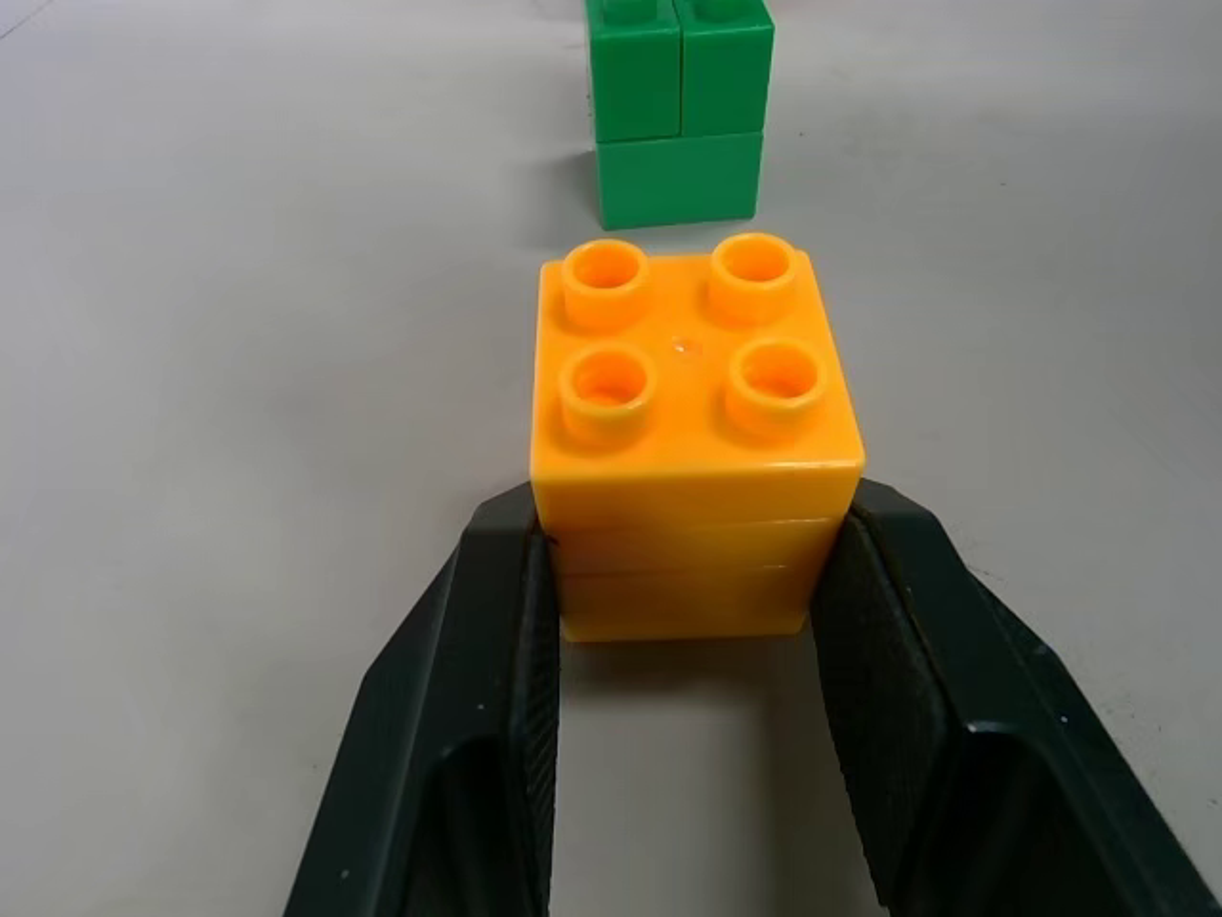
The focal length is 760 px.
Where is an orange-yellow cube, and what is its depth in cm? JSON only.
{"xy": [694, 428], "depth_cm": 7.6}
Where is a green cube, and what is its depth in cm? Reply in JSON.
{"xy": [692, 104], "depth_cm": 14.1}
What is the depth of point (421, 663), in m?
0.067
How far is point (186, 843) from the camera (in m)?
0.090
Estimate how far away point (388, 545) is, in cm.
11.2
